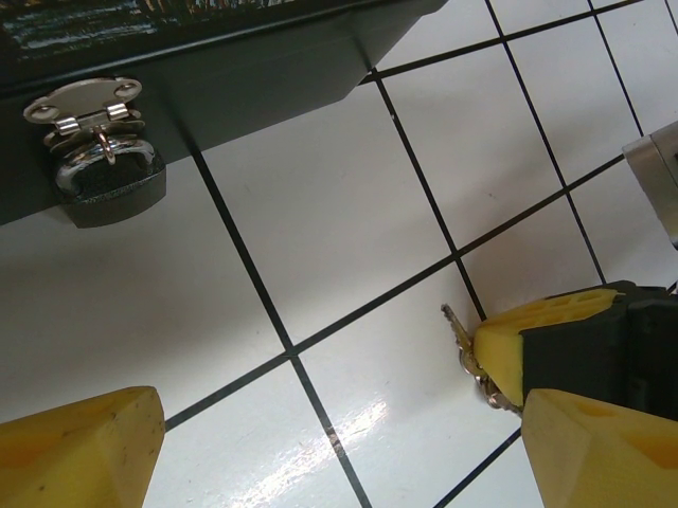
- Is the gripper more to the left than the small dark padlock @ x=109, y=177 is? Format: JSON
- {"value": false}
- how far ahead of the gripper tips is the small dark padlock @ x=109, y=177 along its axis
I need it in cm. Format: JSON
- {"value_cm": 5.1}
